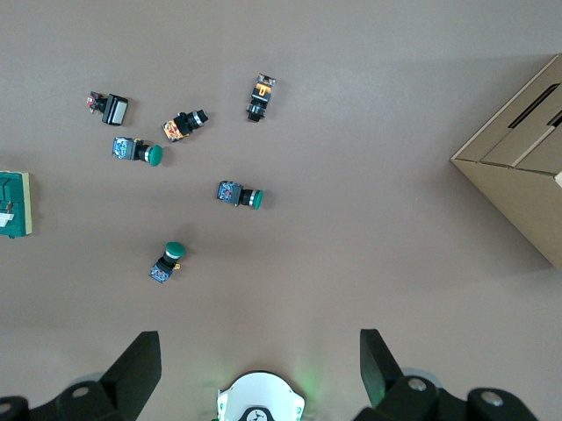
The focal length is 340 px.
**Question:** how far is it the surface at [122, 226] to the surface at [414, 395]
1) 42.6 cm
2) 66.2 cm
**Answer:** 2) 66.2 cm

**Question:** From where this photo was taken, how far away is the surface at [122, 226]?
1) 244.6 cm
2) 127.0 cm
3) 34.2 cm
4) 65.9 cm
**Answer:** 4) 65.9 cm

**Question:** Depth reading at the surface at [399, 268]?
1) 29.4 cm
2) 19.5 cm
3) 67.0 cm
4) 44.4 cm
**Answer:** 3) 67.0 cm

**Question:** Distance of the surface at [435, 258] from the lens?
1) 93.0 cm
2) 66.3 cm
3) 33.7 cm
4) 47.3 cm
**Answer:** 2) 66.3 cm

**Question:** So how far away from us is the surface at [306, 201] in this picture?
1) 106.8 cm
2) 64.1 cm
**Answer:** 2) 64.1 cm

**Question:** Could you estimate how far the surface at [90, 323] is from the camera?
1) 156.1 cm
2) 342.9 cm
3) 71.1 cm
4) 753.2 cm
**Answer:** 3) 71.1 cm

**Question:** Pick the nearer of the surface at [414, 395] and the surface at [50, 288].
1) the surface at [50, 288]
2) the surface at [414, 395]
**Answer:** 2) the surface at [414, 395]

